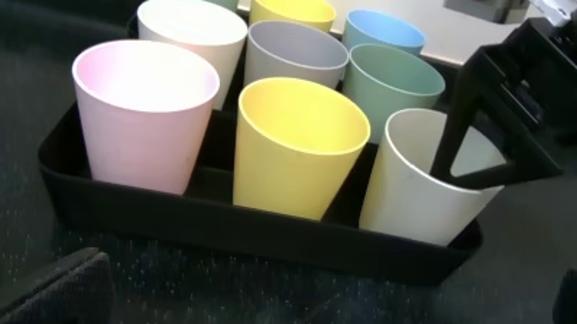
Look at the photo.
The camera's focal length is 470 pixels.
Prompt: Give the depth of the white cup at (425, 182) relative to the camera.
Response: 26.9 centimeters, roughly.

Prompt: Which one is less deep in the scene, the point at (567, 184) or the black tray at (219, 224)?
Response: That's the black tray at (219, 224).

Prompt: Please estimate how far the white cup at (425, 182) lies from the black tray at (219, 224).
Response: Estimated: 12.7 centimeters.

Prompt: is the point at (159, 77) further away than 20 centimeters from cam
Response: Yep.

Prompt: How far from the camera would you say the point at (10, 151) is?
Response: I'd say 34.3 centimeters.

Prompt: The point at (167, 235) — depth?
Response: It's roughly 30.3 centimeters from the lens.

